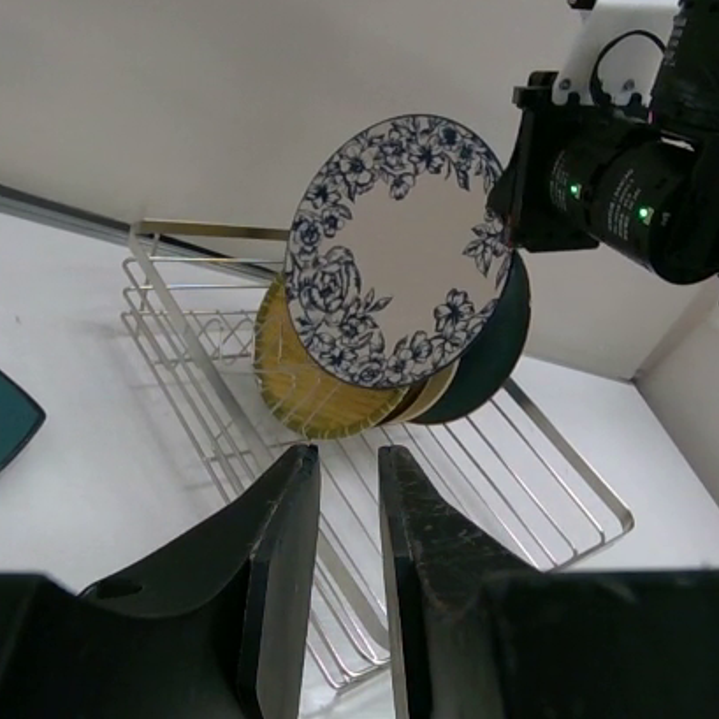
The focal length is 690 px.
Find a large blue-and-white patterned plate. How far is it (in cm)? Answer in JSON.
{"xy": [396, 257], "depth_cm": 53.3}
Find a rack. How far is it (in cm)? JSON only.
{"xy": [498, 463], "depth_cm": 75.0}
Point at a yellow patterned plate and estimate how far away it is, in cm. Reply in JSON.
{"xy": [306, 398], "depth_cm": 60.0}
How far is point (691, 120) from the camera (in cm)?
28.5
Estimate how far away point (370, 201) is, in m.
0.539
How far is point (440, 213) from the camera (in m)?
0.514
